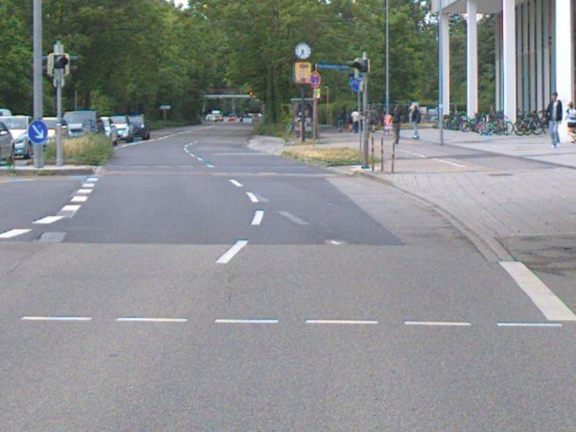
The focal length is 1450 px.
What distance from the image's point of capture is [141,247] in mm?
16951

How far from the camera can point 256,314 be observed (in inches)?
450

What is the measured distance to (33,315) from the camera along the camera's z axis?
11.3 m

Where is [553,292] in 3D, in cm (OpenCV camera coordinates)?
(234, 65, 1272)

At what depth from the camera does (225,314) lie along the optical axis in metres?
11.4

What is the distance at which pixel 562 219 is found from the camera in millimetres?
20687

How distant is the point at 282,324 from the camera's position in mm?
10807

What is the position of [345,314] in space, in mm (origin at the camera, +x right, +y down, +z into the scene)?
(446, 729, 11370)

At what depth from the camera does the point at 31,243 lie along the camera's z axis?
57.7 feet

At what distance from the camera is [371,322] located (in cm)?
1090

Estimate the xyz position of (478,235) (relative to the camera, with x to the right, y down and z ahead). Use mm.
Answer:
(2510, 252, 19120)

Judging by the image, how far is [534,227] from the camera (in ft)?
63.9
